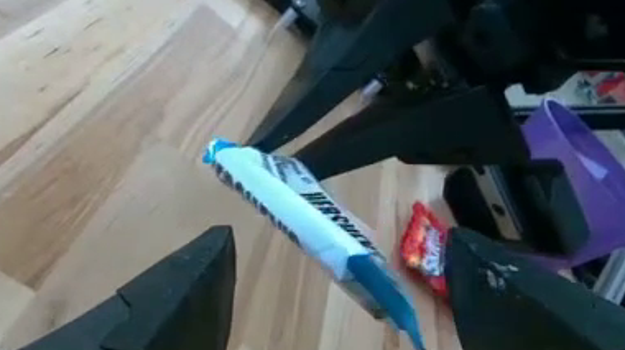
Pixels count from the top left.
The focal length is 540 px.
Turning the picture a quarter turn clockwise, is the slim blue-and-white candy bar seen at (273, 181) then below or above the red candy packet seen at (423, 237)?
above
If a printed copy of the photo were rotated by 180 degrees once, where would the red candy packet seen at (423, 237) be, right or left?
left
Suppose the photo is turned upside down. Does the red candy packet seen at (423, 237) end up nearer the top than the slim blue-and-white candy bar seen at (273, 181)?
yes
